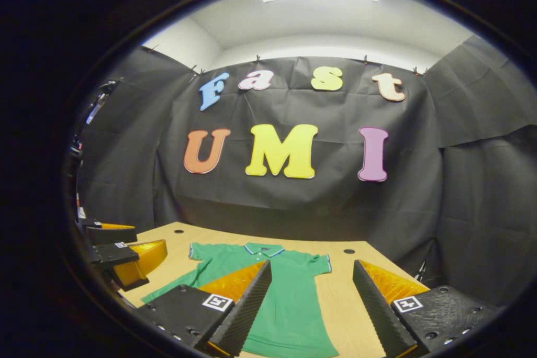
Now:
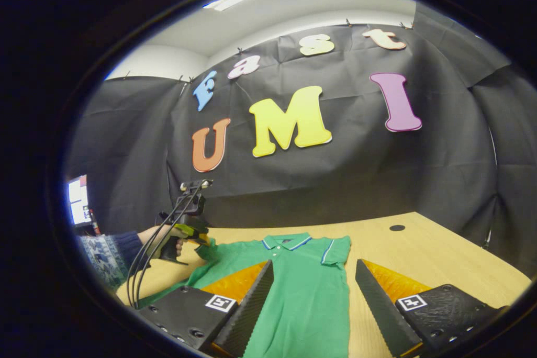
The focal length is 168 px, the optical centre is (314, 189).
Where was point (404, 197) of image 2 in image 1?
[358, 229]
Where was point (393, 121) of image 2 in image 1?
[364, 171]
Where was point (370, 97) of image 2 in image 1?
[354, 147]
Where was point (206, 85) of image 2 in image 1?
[215, 86]
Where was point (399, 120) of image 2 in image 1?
[369, 172]
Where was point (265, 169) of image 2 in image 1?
[253, 187]
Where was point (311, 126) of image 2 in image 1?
[300, 162]
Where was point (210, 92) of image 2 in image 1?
[217, 95]
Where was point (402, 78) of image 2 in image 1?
[385, 134]
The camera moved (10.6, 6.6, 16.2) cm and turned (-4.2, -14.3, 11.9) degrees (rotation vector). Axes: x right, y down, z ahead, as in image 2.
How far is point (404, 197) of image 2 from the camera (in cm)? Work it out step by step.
Same point in image 1: (358, 229)
Lens distortion: too large to triangulate
Depth ~ 61.2 cm
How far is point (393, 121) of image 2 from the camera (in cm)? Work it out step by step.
Same point in image 1: (364, 171)
Lens distortion: too large to triangulate
Depth ~ 52.9 cm
